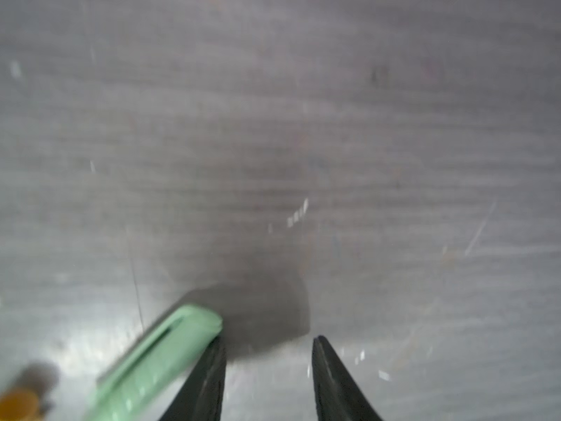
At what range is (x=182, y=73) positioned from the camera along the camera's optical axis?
0.080 m

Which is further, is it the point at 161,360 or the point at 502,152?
the point at 502,152

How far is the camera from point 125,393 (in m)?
0.086

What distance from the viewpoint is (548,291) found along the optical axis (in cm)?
13.6

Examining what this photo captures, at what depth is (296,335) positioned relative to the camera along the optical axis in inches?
4.07

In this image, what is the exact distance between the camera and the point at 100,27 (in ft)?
0.240

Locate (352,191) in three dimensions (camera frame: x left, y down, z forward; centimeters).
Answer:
(-3.0, -0.7, 10.1)

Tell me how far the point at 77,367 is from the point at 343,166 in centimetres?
12.5

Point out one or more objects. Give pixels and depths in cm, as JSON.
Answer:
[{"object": "pale green cap", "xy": [164, 349], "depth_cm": 8.8}]

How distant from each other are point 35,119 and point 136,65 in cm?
3.6

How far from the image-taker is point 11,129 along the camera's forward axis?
2.79 inches

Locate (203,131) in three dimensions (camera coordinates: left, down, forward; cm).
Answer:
(2.8, -2.6, 8.4)

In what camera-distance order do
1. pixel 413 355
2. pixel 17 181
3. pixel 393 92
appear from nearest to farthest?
pixel 17 181
pixel 393 92
pixel 413 355

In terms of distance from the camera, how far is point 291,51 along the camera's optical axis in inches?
3.46

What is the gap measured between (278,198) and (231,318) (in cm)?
5.0

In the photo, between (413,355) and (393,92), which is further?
(413,355)

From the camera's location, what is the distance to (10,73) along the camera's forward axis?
0.069 m

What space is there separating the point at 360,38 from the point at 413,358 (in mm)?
139
